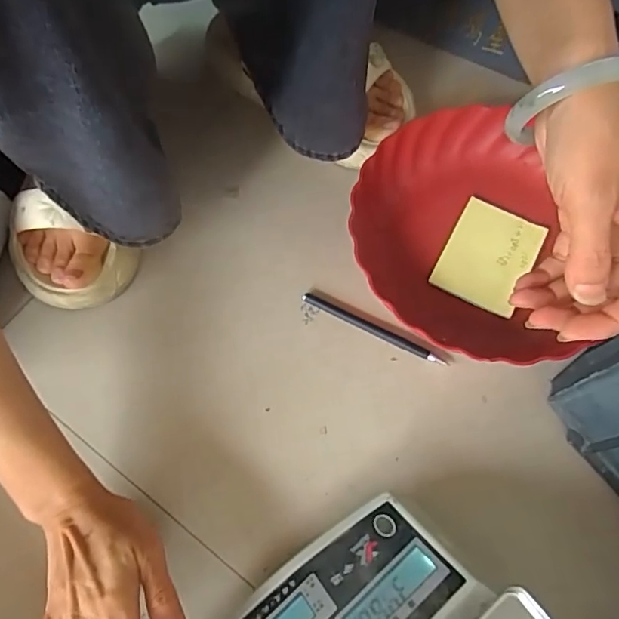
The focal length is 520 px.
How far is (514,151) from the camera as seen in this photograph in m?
0.524

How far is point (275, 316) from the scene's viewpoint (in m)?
0.467

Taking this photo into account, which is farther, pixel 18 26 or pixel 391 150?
pixel 391 150

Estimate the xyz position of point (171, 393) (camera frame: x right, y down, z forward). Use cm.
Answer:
(-11.8, 7.2, 44.2)

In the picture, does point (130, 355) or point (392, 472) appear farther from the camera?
point (130, 355)

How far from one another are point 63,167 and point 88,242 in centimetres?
14.3

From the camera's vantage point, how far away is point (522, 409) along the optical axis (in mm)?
432

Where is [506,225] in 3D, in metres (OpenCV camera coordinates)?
(0.189, -0.081, 0.498)

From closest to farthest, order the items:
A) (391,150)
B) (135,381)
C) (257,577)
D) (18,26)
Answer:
(18,26) < (257,577) < (135,381) < (391,150)

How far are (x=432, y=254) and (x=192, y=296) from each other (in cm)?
22.7

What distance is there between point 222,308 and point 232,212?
0.102m

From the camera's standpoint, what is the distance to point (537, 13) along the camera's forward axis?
0.917ft

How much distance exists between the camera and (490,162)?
0.526 m

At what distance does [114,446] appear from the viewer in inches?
16.79

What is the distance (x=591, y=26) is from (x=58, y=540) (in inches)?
17.06

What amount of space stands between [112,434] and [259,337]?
14.6 cm

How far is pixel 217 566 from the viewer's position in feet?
1.286

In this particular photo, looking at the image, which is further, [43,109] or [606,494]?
[606,494]

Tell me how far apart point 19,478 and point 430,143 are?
45.4cm

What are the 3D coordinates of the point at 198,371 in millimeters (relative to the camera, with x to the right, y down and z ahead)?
(-95, 54, 447)

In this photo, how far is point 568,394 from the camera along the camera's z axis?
1.308 feet

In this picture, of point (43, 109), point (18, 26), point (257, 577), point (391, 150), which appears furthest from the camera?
point (391, 150)

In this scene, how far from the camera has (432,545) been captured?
333mm
